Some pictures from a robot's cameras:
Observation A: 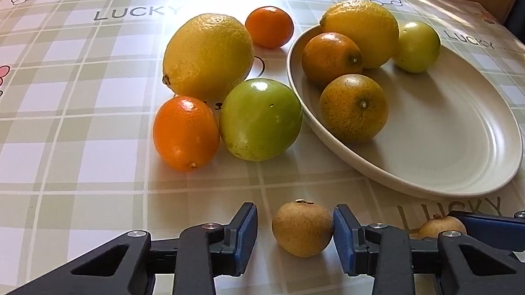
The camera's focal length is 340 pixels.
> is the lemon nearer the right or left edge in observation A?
right
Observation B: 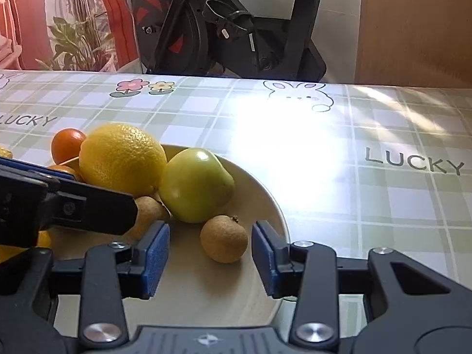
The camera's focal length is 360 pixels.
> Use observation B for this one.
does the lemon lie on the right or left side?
left
